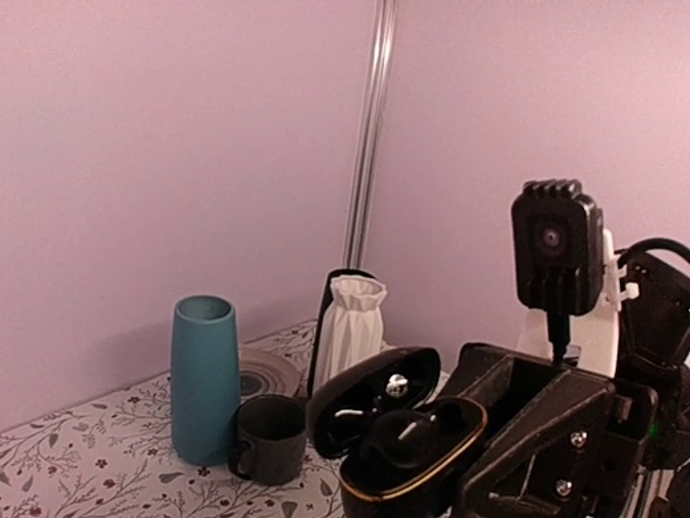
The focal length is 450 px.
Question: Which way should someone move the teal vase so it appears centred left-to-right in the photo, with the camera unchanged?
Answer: Right.

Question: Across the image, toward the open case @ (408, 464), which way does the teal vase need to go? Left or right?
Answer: Right.

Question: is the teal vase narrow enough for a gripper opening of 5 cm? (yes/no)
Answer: No.

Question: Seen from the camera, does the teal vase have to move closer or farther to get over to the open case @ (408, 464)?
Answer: Closer.

